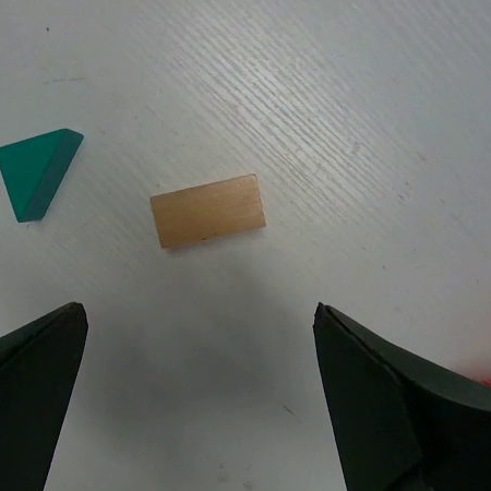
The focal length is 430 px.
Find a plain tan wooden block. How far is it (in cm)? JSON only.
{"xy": [193, 215], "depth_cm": 19.6}
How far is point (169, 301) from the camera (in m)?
0.228
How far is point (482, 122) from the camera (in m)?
0.207
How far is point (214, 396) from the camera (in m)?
0.237
